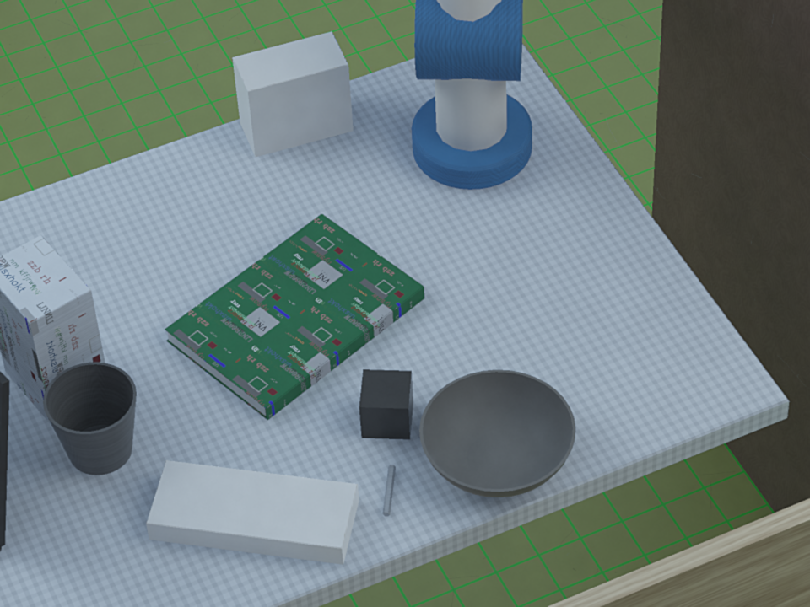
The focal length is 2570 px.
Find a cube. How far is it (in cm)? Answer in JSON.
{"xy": [386, 404], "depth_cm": 248.4}
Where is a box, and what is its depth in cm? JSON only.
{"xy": [253, 512], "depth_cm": 243.0}
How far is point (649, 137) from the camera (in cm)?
369.6
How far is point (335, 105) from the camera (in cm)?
276.6
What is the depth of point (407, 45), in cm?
384.3
